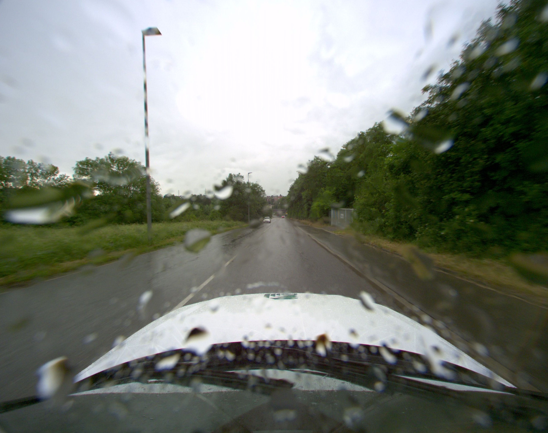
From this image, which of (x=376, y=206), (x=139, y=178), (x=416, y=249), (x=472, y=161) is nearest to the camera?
(x=472, y=161)

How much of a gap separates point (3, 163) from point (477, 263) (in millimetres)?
47309

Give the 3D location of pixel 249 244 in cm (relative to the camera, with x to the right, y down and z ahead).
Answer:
(-149, 154, 1077)

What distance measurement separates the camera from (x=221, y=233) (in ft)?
60.4

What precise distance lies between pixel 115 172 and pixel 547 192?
1601 inches

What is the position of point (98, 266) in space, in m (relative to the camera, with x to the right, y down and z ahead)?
(-5.60, 1.58, 6.41)

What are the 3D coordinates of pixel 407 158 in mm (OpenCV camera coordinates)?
(6155, -2655, 9770)

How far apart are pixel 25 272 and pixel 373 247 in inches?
472

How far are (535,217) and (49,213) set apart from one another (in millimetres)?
41378

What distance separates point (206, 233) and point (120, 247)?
27.6 feet

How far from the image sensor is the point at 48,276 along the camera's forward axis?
5.20 meters

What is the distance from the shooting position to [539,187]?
4740mm

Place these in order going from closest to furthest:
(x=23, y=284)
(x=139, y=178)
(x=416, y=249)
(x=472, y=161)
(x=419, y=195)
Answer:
(x=23, y=284) < (x=472, y=161) < (x=416, y=249) < (x=419, y=195) < (x=139, y=178)

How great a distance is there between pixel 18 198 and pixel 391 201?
47874 millimetres

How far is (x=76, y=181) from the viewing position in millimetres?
29340

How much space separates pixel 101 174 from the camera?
3345 centimetres

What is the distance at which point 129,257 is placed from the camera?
304 inches

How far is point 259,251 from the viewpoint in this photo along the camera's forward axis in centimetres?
888

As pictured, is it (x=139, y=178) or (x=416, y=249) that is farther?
(x=139, y=178)

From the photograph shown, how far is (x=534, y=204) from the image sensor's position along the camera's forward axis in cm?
506

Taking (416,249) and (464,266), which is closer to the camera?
(464,266)

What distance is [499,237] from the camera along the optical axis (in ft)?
18.5
